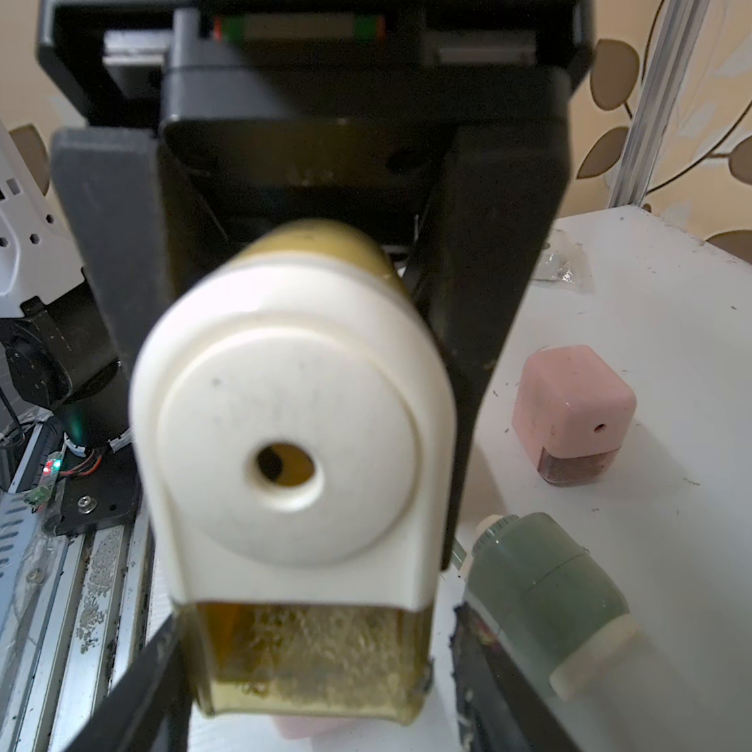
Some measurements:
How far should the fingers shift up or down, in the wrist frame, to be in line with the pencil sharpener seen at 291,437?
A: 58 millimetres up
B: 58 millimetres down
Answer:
A
